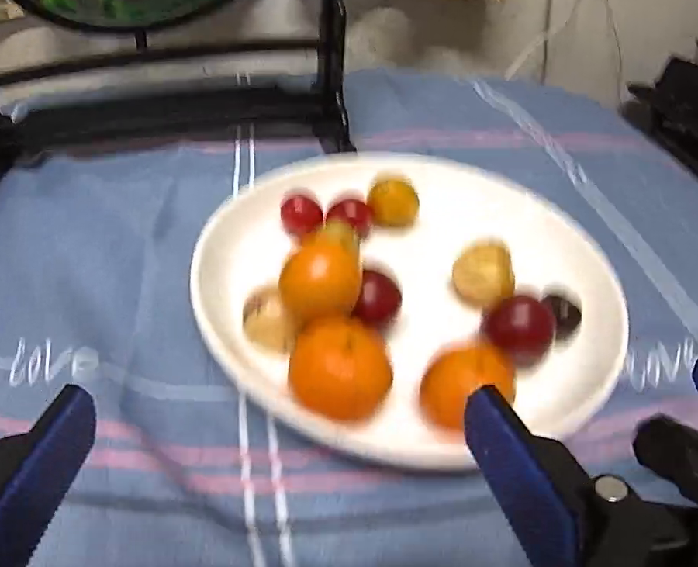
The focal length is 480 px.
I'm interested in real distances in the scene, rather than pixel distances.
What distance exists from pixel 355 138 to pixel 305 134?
0.055 m

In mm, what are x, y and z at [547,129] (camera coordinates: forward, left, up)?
(486, -228, 167)

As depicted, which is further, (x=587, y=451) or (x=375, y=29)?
(x=375, y=29)

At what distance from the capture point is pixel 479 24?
1001 mm

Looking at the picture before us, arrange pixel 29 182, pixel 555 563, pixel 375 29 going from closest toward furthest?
pixel 555 563
pixel 29 182
pixel 375 29

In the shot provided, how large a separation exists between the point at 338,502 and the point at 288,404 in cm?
4.9

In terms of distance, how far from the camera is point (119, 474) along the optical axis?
0.177m

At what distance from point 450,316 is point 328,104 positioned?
240 millimetres

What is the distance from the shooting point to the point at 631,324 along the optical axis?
281 mm

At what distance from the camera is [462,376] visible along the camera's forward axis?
0.198 meters

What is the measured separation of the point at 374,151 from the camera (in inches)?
16.79

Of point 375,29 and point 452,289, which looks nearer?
point 452,289

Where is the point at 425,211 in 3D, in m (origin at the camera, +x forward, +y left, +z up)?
(0.353, -0.058, 0.053)

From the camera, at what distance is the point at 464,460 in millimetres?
174

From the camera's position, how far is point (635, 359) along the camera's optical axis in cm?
26.0

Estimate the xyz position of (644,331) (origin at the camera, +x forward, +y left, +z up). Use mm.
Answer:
(277, -202, -35)

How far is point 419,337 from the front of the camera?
26.3cm

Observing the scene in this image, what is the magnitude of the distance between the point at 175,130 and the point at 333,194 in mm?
175

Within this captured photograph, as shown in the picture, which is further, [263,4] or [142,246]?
[263,4]

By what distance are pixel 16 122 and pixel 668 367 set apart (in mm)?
566

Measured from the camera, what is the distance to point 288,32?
37.54 inches

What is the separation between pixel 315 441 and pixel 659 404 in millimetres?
202

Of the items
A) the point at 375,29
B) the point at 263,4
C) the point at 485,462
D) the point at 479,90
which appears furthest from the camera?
the point at 375,29
